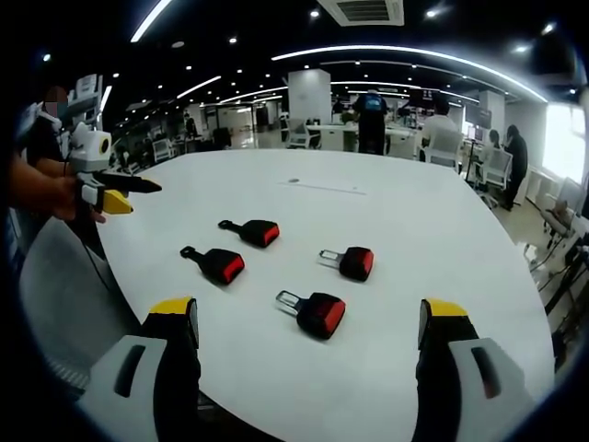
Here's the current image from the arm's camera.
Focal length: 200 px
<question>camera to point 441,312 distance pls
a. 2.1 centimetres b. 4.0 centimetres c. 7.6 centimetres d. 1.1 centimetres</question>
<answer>c</answer>
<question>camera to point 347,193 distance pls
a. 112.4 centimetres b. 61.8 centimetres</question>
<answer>b</answer>
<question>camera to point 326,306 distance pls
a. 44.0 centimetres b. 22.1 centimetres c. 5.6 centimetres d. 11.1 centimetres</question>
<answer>b</answer>
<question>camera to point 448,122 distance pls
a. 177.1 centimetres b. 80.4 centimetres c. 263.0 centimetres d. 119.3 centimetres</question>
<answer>a</answer>
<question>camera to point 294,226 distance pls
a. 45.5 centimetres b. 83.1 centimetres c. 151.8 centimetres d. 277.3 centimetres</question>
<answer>a</answer>
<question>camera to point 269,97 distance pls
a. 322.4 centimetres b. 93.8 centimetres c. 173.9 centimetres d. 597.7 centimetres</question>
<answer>d</answer>
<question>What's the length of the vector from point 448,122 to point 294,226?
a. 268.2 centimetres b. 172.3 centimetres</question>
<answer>a</answer>
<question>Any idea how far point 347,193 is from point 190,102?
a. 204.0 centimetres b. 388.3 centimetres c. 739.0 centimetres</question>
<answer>c</answer>
